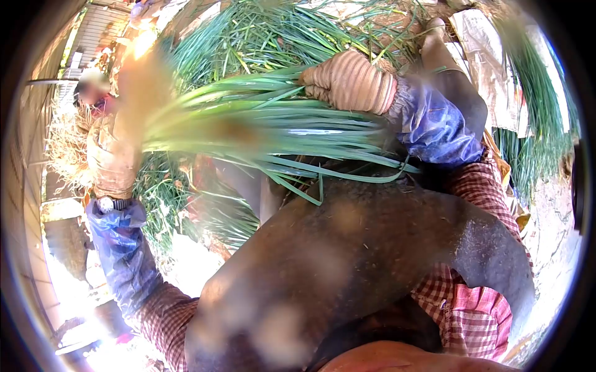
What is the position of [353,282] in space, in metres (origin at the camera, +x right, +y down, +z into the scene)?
(0.053, 0.088, 0.155)

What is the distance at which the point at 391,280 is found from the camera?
142 millimetres

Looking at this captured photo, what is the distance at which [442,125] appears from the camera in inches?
7.66

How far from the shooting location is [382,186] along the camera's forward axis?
0.756ft

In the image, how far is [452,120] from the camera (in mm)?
197

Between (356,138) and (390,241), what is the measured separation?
0.198 meters

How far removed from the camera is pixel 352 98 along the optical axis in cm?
22.6

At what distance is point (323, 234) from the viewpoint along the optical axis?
0.209 m

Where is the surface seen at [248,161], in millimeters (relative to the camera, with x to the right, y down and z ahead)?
(-60, -32, 234)

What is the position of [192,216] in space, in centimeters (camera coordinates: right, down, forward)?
(-66.2, 18.8, 108.3)

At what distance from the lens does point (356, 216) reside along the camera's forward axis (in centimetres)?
20.9

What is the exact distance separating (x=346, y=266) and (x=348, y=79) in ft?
0.716

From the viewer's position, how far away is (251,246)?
0.756ft

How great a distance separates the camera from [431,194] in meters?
0.188

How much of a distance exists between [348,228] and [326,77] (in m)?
0.189
